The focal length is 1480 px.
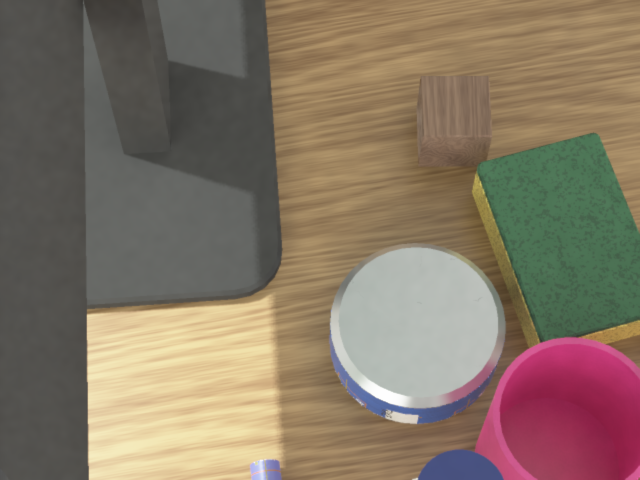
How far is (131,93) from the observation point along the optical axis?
718 mm

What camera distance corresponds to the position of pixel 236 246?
2.478 ft

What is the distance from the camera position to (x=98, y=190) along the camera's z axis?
2.518 ft

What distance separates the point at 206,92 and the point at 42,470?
363mm

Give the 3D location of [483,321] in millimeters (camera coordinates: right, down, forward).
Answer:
(79, 39, 713)

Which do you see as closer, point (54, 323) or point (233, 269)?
point (54, 323)

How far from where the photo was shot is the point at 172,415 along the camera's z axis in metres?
0.730

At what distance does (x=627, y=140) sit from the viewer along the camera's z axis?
79.1 cm

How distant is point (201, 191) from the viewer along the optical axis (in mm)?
768

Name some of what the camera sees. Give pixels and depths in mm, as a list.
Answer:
- cube (453, 120): 756 mm

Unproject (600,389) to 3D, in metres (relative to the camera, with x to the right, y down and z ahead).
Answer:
(0.132, 0.070, 0.695)

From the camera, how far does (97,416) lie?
0.730 meters

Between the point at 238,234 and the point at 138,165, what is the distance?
66 mm

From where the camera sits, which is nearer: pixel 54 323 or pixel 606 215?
pixel 54 323

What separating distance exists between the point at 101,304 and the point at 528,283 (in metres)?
0.214

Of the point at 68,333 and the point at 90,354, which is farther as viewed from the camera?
the point at 90,354

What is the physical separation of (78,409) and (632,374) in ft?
0.820

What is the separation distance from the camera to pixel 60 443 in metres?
0.502
